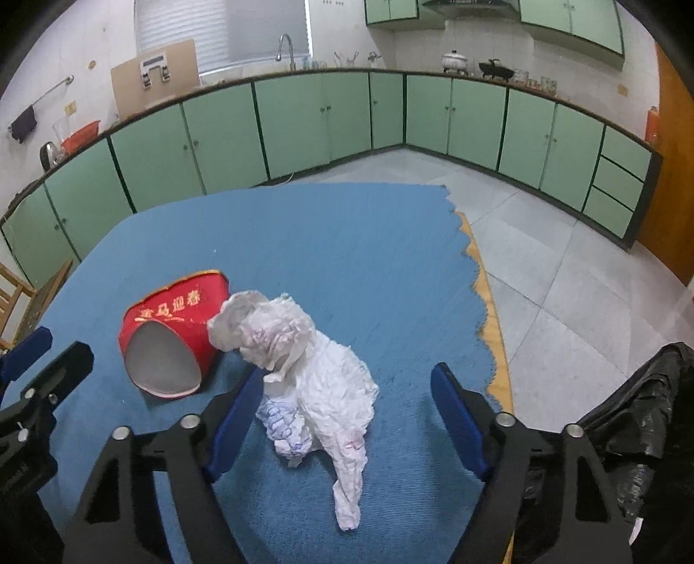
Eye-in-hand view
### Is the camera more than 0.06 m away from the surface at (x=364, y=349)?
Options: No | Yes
Yes

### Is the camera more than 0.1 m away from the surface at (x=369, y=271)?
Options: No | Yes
Yes

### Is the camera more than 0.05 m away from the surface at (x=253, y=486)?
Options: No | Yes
Yes

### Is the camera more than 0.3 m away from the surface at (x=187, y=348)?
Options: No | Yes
No

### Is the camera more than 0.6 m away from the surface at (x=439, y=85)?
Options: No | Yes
Yes

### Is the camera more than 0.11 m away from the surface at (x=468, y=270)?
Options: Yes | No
Yes

